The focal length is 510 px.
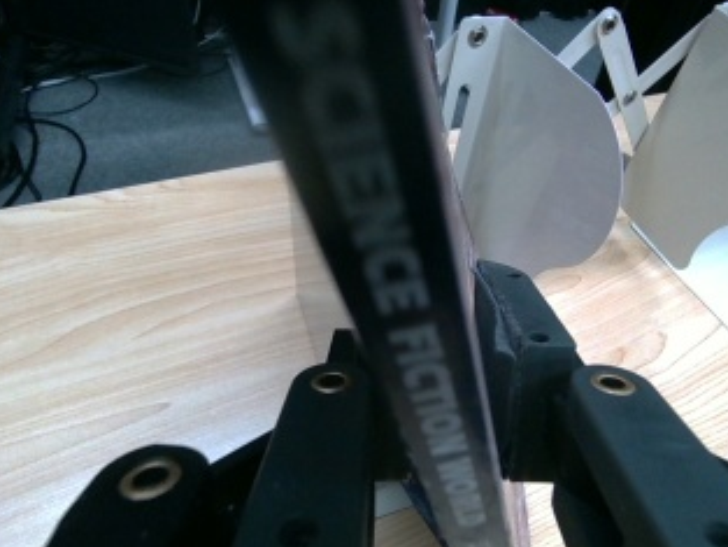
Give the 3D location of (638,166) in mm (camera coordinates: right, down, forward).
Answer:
(183, -71, 325)

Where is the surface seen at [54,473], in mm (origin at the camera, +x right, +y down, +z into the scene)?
(-139, 90, 233)

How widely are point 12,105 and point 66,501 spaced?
1.464 metres

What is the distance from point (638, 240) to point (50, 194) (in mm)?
1346

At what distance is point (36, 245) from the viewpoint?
321 millimetres

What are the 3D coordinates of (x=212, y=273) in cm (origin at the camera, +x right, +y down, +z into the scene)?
(-9.2, 0.0, 31.4)

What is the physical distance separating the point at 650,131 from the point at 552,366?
295 millimetres

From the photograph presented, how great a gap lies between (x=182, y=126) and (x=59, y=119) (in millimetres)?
338

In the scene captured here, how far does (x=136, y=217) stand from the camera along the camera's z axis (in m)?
0.341

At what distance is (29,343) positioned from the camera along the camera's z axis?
27.6cm

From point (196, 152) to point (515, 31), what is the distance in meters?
1.332

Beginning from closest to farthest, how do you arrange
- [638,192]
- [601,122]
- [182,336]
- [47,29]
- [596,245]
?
[601,122] < [596,245] < [182,336] < [638,192] < [47,29]

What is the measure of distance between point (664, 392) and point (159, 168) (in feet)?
4.405

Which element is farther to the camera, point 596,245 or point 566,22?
point 566,22

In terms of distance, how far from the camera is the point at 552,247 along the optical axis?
0.752 ft

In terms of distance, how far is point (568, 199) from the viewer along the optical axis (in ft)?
0.692

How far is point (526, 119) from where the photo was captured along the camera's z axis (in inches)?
8.75

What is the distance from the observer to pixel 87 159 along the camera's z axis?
137.1 centimetres

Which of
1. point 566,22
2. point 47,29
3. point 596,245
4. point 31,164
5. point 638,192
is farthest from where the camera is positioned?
point 566,22

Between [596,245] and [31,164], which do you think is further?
[31,164]

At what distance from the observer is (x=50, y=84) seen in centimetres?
158.4

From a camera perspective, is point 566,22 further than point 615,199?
Yes

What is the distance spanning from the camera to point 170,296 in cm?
30.0
